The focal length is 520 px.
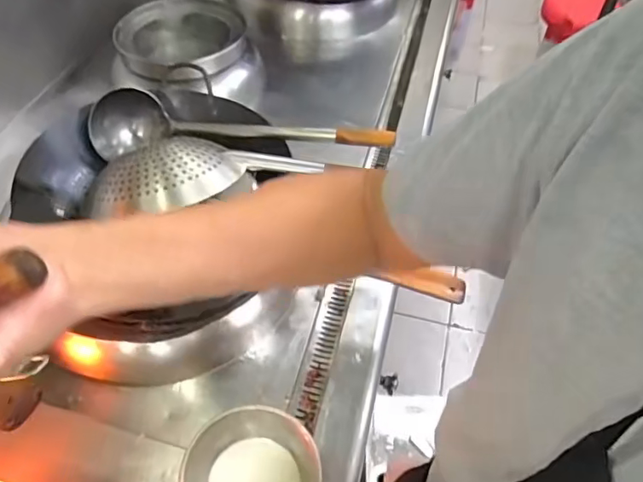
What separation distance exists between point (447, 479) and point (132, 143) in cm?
77.7

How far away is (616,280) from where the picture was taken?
230 millimetres

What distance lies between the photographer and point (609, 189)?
23.0 cm

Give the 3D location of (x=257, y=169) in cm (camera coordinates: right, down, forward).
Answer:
(-10.1, -11.4, 82.5)

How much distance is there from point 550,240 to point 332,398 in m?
0.591

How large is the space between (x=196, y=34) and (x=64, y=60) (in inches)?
15.77

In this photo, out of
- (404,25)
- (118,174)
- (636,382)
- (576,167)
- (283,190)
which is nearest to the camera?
(636,382)

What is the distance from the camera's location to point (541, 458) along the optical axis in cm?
26.1

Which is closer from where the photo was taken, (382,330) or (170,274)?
(170,274)

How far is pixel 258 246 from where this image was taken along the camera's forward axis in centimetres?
37.3

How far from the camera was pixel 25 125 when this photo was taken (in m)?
1.104

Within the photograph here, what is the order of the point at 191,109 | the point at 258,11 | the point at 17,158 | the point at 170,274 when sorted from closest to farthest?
the point at 170,274
the point at 191,109
the point at 17,158
the point at 258,11

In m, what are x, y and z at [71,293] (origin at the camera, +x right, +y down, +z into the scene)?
(-0.149, 0.031, 0.304)

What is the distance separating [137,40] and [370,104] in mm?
565

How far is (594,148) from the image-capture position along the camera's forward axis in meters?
0.235

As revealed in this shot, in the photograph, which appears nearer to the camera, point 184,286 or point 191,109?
point 184,286

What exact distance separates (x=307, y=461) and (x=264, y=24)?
116.0 cm

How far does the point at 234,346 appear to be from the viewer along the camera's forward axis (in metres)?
0.879

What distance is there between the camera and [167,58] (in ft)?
3.804

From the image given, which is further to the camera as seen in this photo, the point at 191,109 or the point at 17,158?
the point at 17,158

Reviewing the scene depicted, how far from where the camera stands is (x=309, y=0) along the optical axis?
1402mm

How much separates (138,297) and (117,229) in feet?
0.154

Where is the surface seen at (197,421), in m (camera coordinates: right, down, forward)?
(-0.192, 0.279, 0.800)
